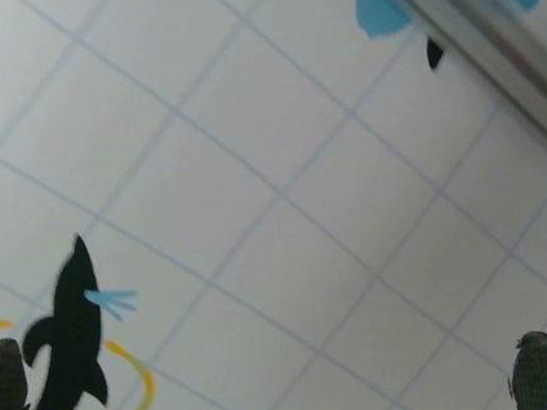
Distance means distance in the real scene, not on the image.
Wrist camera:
What distance is there between point (22, 57) and point (173, 409)? Answer: 24.8 cm.
What distance is there between point (418, 241) and point (484, 1)? Answer: 16.5 cm.
What distance is there between point (430, 175) and point (209, 22)? Answer: 18.4 cm.
How far is point (484, 1) from me, looking through this camera? Answer: 30.5 cm.
Point (173, 409) further away than point (22, 57)? True or false? Answer: True.
